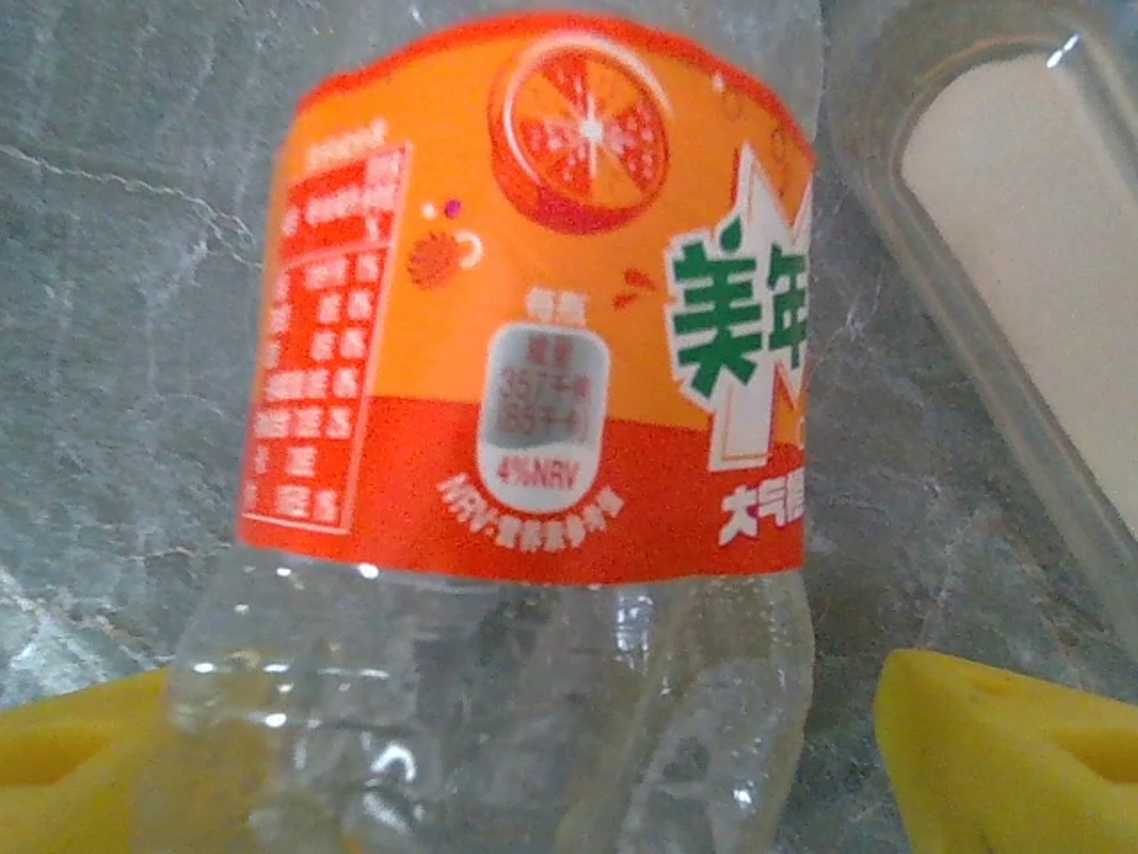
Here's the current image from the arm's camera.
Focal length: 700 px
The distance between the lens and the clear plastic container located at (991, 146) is 10.8cm.
